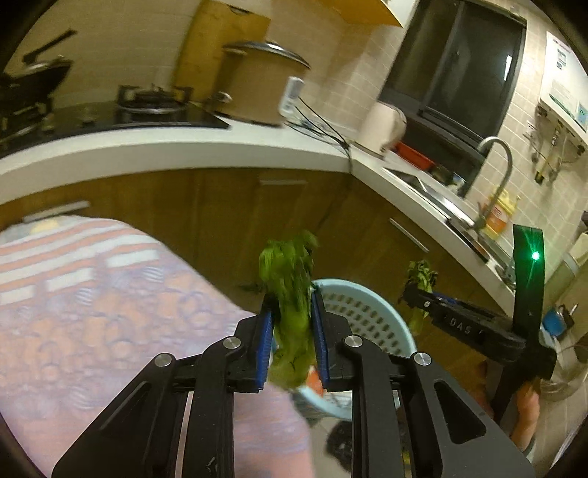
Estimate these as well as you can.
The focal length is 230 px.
Query: Which is at a greater distance from the camera, the gas stove near (x=154, y=103) or the wilted green vegetable leaf near (x=290, y=294)?
A. the wilted green vegetable leaf B. the gas stove
Result: B
Query: how far away is the spot at (x=474, y=290) from the camera in this shot
A. 437 mm B. 630 mm C. 908 mm D. 303 mm
Result: A
Query: Which is further off, the spot at (x=240, y=379) or the light blue perforated trash basket near (x=368, y=313)?
A. the spot at (x=240, y=379) B. the light blue perforated trash basket near (x=368, y=313)
Result: B
Query: Find the depth of the spot at (x=213, y=202).
A. 446 mm B. 688 mm
Result: A
Query: Depth to the spot at (x=323, y=77), please.
A. 1504 mm B. 964 mm
Result: B
Query: Is the spot at (x=137, y=334) or is the spot at (x=209, y=203) the farther one from the camera?
A. the spot at (x=209, y=203) B. the spot at (x=137, y=334)
Result: A
Query: How far away does the spot at (x=285, y=209) sit from the point where this was shot?
A. 972 mm B. 615 mm
Result: B
